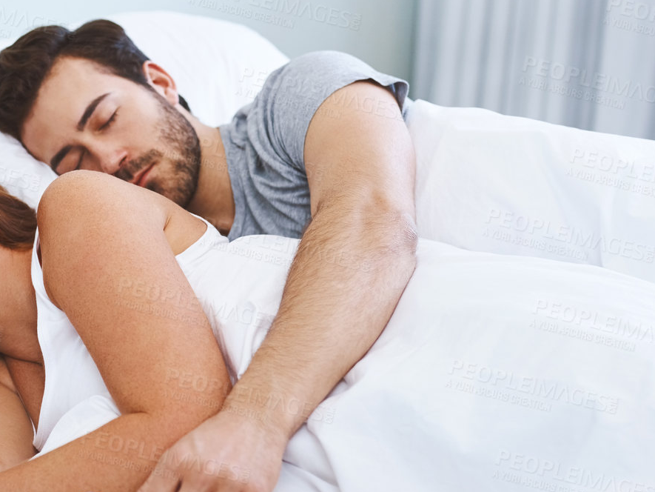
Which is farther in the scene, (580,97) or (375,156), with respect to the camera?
(580,97)

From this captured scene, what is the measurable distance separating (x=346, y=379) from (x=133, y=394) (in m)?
0.23

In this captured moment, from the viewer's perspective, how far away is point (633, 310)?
91cm

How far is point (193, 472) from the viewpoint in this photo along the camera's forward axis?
809mm

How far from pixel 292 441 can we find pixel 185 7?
5.92 feet

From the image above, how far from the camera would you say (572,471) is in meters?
0.78

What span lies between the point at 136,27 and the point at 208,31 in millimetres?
173

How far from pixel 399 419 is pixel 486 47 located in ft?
7.22

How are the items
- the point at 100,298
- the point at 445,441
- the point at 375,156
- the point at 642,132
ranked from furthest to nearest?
the point at 642,132 > the point at 375,156 > the point at 100,298 > the point at 445,441

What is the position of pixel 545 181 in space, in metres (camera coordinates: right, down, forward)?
(0.30, -0.09, 1.28)

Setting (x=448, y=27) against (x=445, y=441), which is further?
(x=448, y=27)

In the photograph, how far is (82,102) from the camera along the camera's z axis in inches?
60.1

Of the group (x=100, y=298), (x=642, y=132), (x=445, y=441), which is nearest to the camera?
(x=445, y=441)

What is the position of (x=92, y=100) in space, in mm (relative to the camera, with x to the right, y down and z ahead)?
(-412, -257, 1527)

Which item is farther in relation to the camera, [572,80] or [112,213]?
[572,80]

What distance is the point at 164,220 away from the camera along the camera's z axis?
3.85 ft

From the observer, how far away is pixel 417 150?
141cm

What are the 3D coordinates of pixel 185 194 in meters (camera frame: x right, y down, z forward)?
(-0.25, -0.09, 1.54)

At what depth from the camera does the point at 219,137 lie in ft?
5.32

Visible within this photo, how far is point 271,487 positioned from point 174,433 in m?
0.13

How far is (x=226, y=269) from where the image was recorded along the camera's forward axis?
3.75 feet

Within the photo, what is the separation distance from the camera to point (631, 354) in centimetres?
84

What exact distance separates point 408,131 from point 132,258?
600 mm
